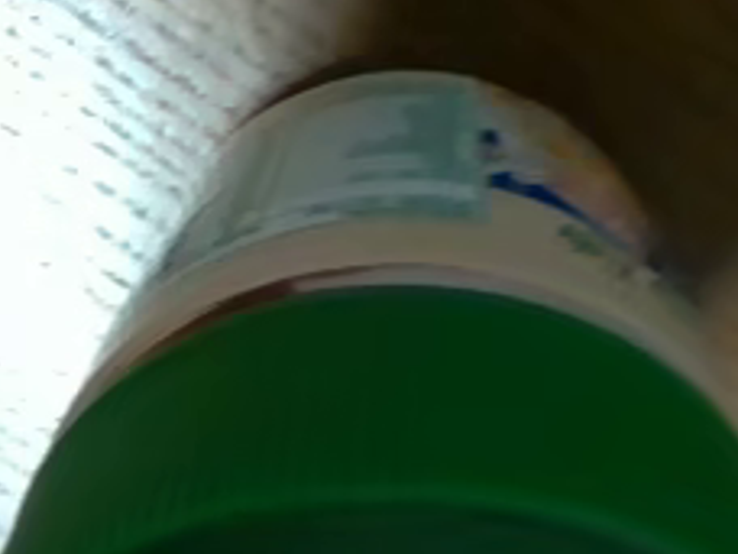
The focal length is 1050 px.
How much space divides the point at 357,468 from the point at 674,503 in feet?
0.07

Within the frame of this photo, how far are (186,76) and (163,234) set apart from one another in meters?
0.02

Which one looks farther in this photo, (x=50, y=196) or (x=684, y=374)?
(x=50, y=196)

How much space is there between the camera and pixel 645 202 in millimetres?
140

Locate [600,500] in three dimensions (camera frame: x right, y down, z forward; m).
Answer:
(0.014, 0.013, 0.061)

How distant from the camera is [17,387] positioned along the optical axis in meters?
0.16

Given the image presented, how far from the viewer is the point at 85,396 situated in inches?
3.36

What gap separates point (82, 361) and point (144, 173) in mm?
31

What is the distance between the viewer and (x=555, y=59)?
0.13 metres

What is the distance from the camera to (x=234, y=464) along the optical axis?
0.207 feet

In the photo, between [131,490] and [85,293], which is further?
[85,293]

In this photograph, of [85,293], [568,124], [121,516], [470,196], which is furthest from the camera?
[85,293]

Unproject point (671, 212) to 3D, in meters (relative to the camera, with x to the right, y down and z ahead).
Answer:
(0.041, -0.009, 0.140)

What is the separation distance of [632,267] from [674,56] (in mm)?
48

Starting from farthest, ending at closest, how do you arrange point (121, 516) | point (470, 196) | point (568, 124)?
point (568, 124) → point (470, 196) → point (121, 516)

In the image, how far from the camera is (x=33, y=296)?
0.15 m

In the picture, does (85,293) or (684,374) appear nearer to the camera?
(684,374)

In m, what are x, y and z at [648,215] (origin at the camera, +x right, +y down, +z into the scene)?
(0.038, -0.008, 0.141)

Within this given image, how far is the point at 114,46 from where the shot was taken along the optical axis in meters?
0.13

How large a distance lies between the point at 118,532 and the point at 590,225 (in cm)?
5.2

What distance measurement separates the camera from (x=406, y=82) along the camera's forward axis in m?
0.12

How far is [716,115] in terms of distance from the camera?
134mm

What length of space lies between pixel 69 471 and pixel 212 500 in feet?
0.06
